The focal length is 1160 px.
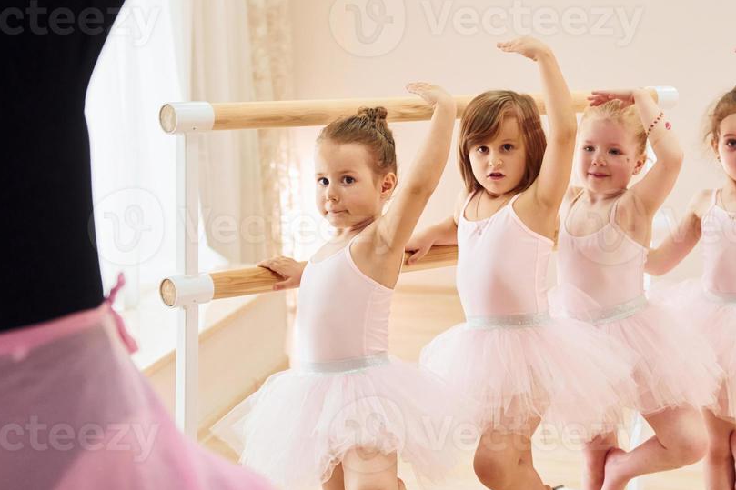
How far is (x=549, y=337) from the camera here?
80.7 inches

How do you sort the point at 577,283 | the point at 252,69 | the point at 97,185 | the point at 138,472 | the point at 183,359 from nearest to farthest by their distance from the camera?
the point at 138,472 → the point at 183,359 → the point at 577,283 → the point at 97,185 → the point at 252,69

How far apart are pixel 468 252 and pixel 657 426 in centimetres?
50

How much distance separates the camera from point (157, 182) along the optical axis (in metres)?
3.88

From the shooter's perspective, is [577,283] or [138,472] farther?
[577,283]

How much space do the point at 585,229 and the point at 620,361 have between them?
11.5 inches

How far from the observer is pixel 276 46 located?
4.89 m

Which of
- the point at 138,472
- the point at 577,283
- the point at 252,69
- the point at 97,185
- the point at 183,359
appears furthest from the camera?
the point at 252,69

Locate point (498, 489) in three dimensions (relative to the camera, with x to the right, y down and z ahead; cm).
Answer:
(23, 43, 204)

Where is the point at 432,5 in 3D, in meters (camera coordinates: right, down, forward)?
(0.29, -1.07, 5.17)

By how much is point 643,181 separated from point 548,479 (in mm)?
1159

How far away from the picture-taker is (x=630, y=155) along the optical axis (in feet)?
7.45

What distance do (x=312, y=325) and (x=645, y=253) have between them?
765mm

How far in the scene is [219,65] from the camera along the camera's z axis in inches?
170

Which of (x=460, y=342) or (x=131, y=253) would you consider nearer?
(x=460, y=342)

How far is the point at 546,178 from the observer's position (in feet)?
6.64

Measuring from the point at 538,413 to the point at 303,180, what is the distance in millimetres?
3391

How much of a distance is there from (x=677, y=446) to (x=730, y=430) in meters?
0.30

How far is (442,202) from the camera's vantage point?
17.0ft

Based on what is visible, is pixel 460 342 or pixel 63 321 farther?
pixel 460 342

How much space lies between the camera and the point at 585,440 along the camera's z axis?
2.22 meters

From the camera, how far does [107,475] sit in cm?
75

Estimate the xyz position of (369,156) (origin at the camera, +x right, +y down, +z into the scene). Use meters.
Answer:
(0.00, -0.15, 1.93)
